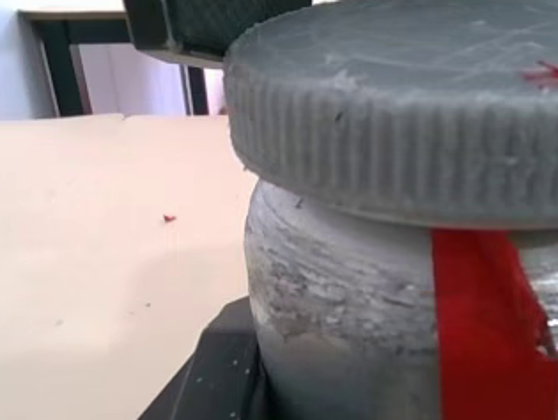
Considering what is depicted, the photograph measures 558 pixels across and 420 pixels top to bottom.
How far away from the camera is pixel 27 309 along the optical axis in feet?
1.192

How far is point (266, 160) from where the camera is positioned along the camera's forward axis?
62mm

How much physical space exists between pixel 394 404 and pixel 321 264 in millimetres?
14

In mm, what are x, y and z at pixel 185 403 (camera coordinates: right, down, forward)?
(-9, 19, 69)

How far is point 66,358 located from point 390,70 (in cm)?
29.3

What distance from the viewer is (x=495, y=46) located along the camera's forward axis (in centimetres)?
6.3

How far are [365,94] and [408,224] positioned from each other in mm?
11

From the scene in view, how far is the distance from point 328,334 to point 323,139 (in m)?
0.017

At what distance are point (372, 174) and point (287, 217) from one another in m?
0.012

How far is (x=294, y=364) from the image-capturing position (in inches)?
2.59

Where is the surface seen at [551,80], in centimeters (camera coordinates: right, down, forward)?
(2.2, -1.1, 5.4)

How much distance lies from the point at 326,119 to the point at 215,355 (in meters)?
0.031

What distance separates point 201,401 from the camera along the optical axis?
69 mm

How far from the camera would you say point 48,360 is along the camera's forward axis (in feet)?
1.053

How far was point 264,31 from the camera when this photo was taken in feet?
0.236

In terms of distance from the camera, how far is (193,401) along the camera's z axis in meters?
0.069

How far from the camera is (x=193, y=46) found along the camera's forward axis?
0.222 feet

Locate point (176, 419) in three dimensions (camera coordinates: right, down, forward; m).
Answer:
(-0.010, 0.020, 0.067)
